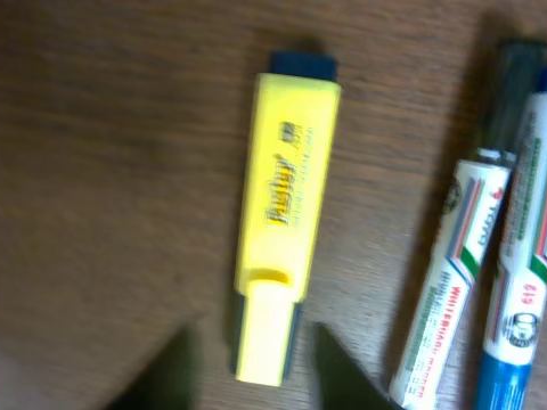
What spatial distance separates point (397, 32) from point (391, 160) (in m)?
0.04

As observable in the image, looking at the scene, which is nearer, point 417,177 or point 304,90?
point 304,90

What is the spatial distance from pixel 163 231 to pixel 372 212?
0.08 meters

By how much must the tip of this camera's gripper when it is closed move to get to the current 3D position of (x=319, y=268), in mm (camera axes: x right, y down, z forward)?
(23, -10, 49)

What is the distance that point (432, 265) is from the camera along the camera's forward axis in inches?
5.25

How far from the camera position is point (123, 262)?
14.4cm

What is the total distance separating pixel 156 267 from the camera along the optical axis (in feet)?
0.47

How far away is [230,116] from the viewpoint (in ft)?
0.43

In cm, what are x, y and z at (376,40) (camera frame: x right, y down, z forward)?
(3.5, -5.6, 12.6)

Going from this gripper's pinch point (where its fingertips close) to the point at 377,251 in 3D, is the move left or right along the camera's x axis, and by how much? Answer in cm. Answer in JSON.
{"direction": "right", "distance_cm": 4.4}

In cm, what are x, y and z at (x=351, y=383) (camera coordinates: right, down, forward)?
(1.3, 3.1, 6.4)

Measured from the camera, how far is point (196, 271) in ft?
0.47

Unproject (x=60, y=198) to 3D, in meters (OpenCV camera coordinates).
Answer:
(-0.082, -0.002, 0.138)

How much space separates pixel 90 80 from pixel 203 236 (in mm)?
70

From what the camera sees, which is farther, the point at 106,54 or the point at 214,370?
the point at 214,370

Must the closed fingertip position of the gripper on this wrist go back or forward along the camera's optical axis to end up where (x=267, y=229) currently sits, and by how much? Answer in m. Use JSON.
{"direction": "forward", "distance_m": 0.031}

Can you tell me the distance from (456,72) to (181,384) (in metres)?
0.13

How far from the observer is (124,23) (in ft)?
0.41

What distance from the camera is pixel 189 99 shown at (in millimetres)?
130

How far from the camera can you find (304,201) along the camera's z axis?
4.88 inches

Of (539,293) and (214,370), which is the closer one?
(539,293)

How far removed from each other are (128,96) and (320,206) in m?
0.08

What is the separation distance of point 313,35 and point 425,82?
0.04m

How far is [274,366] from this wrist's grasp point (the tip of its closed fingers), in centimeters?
4.9

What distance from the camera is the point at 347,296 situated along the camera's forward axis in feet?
0.48
